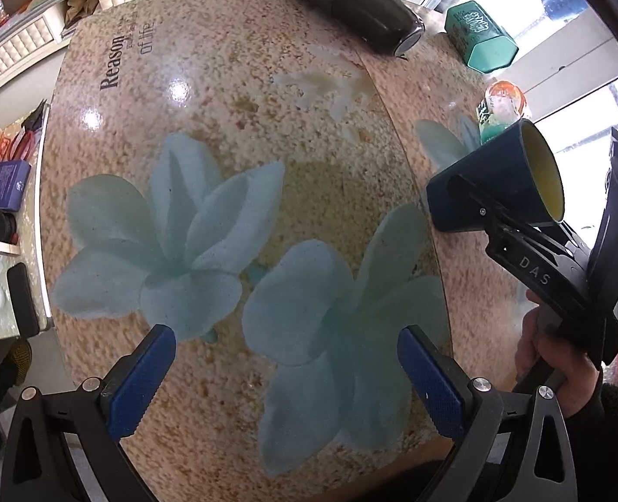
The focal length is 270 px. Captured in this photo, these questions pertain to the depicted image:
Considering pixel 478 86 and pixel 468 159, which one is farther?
pixel 478 86

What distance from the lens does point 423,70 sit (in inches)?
10.09

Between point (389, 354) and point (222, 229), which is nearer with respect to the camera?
point (222, 229)

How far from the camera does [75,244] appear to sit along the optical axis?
14.3 centimetres

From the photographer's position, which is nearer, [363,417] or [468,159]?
[468,159]

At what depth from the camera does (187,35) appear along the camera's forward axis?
0.596 feet

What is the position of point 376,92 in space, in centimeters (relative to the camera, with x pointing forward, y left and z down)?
(22.7, -7.0, -15.7)

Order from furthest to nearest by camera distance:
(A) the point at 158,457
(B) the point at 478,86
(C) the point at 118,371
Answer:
(B) the point at 478,86 → (A) the point at 158,457 → (C) the point at 118,371

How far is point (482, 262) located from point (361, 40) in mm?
283

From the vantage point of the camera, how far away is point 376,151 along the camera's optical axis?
21.7 centimetres

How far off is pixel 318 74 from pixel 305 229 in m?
0.152

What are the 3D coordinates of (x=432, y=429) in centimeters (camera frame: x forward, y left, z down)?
(20.7, -13.1, 18.2)

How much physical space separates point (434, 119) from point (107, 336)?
366 mm

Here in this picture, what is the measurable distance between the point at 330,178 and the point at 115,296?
0.603 feet

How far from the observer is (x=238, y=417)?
164 millimetres

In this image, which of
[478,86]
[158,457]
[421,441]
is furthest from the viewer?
[478,86]

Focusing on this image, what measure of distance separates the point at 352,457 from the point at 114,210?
0.282 m

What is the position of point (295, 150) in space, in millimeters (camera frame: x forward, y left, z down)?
(196, 10, -78)

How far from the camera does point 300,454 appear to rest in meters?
0.172

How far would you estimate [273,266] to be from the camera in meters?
0.183

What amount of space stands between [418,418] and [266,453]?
0.144 m

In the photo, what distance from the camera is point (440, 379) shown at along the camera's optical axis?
0.245ft

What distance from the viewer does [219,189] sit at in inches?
7.00
